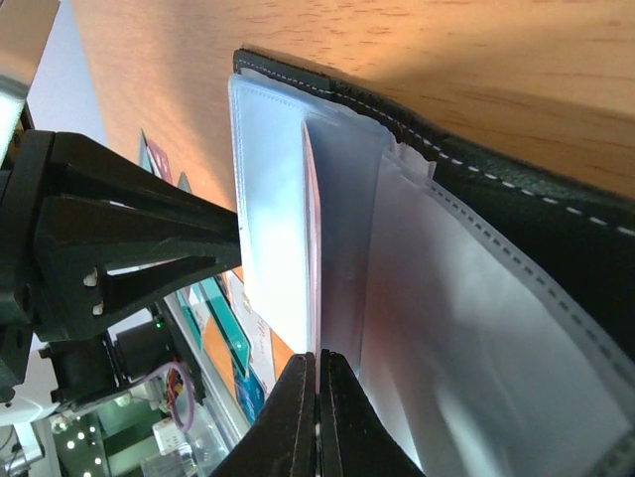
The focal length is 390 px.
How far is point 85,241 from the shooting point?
0.12 m

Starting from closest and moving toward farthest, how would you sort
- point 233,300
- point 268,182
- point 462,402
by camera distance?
point 462,402
point 268,182
point 233,300

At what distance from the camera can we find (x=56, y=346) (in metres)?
0.42

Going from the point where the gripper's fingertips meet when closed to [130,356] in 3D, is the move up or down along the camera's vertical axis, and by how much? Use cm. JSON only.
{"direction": "down", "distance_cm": 10.9}

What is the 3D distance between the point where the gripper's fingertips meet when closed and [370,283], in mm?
26

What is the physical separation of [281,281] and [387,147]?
0.07m

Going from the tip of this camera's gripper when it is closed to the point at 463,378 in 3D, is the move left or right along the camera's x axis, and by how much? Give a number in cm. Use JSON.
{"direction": "right", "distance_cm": 3.0}

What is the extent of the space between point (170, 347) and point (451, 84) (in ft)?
1.60

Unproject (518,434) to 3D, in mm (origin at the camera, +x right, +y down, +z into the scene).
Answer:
(36, 35, 69)

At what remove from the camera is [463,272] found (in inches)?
2.84

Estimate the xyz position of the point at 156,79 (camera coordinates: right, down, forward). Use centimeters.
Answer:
(-10.0, -9.9, 24.5)

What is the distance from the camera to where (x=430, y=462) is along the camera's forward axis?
97 millimetres

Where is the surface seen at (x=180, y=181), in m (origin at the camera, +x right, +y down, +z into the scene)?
(-0.092, -0.037, 0.265)

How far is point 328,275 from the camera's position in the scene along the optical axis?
4.37 inches

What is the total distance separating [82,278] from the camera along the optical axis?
13.3 centimetres

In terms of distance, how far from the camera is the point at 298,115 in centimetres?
10.1

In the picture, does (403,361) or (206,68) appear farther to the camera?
(206,68)

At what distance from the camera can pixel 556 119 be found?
0.189ft

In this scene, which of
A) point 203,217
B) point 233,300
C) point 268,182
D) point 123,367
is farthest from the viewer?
point 123,367

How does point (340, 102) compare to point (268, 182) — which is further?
point (268, 182)

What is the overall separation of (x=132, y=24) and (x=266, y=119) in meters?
0.21

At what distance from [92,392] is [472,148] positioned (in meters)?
0.48

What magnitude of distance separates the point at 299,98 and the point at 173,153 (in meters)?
0.19

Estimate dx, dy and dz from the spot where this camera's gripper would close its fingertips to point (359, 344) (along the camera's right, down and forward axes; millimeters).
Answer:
(13, -2, 19)

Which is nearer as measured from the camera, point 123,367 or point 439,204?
point 439,204

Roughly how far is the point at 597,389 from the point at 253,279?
0.404ft

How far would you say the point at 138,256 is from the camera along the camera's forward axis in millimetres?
140
